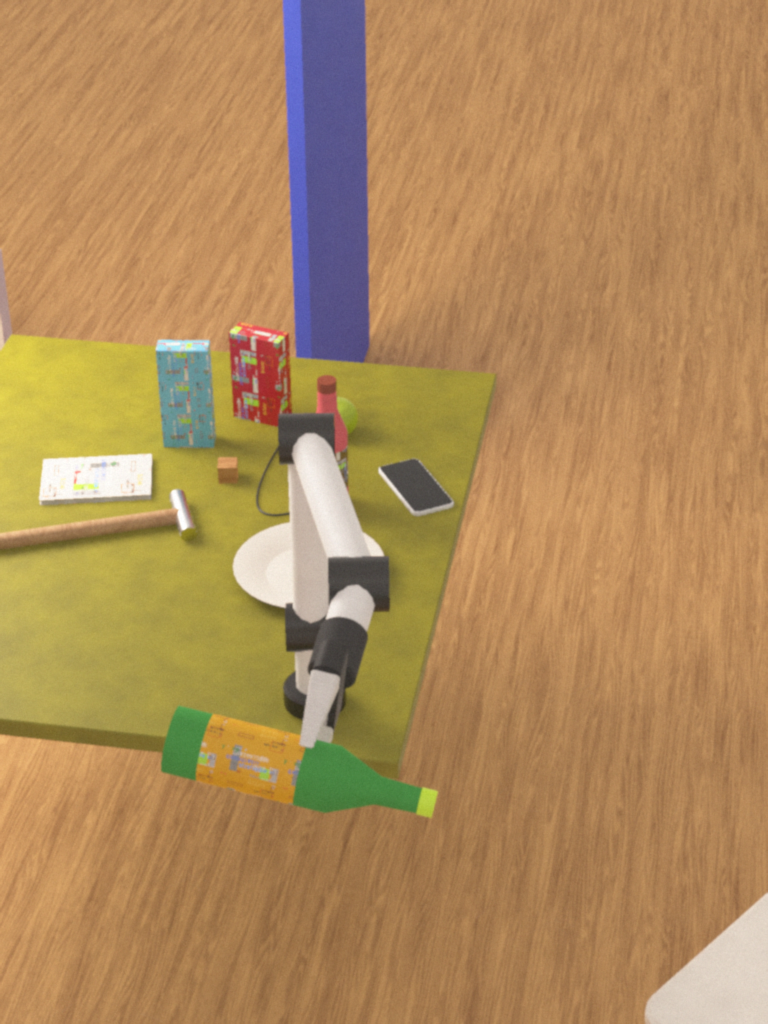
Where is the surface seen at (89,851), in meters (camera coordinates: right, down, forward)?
(-0.523, 0.602, 3.539)

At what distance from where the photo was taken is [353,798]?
7.136 feet

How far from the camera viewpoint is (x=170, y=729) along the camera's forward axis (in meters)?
2.179

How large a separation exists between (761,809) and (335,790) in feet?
5.392

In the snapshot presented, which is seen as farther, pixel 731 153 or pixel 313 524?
pixel 731 153

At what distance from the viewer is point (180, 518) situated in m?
3.119

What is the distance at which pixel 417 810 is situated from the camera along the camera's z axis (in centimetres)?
218.1

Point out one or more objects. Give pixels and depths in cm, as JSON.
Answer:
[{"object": "box", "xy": [260, 373], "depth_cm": 334.0}, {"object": "hammer", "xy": [109, 525], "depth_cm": 311.1}]

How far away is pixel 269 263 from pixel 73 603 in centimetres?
257.2

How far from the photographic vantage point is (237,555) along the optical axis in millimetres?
3043

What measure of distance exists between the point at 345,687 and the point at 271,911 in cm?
122.7

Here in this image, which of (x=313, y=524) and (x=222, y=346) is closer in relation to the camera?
(x=313, y=524)

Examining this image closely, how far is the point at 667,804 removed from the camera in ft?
11.904

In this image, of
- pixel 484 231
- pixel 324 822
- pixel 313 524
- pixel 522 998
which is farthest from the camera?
pixel 484 231

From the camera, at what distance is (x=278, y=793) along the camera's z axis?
7.139ft

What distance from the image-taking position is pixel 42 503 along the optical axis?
3197 mm

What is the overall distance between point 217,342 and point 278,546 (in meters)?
2.049

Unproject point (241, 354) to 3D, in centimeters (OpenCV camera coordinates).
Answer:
(-23.8, -26.3, 333.5)
